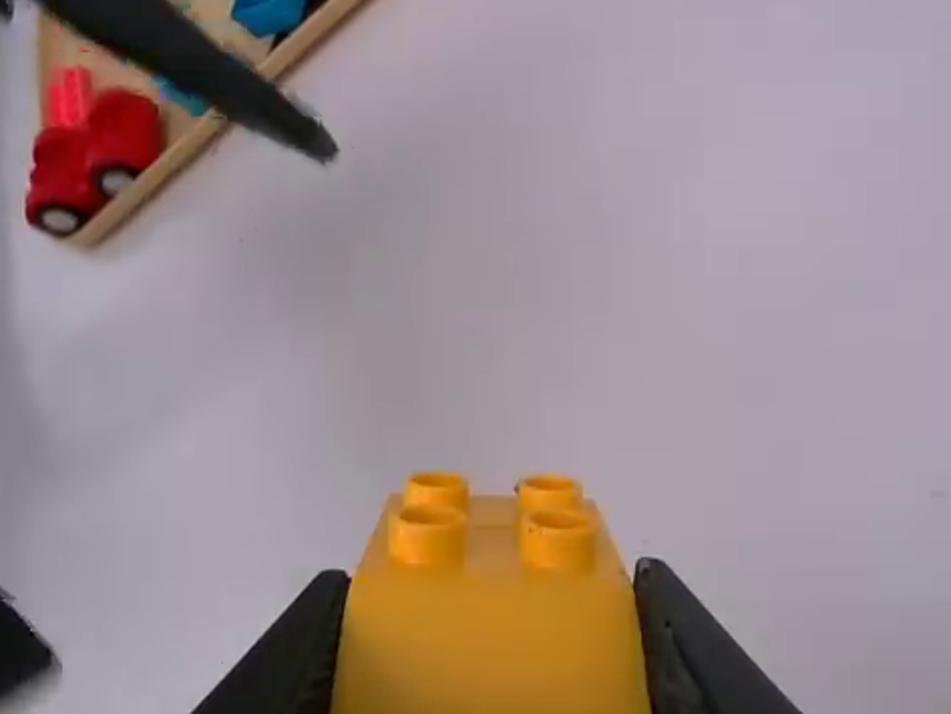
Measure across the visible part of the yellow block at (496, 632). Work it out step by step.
Actual size ≈ 3.0 cm
Edges: (342, 632), (638, 632)
Size in the image = 638 − 342 = 296 px
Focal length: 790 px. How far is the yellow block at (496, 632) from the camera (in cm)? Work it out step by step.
Distance = focal length × actual size / size in the image = 790 × 3.0 / 296 = 8.0 cm
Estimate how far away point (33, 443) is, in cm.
41.3
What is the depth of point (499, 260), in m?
0.293
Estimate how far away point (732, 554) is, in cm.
21.5
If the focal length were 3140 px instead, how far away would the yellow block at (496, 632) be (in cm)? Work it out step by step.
Distance = focal length × actual size / size in the image = 3140 × 3.0 / 296 = 31.8 cm
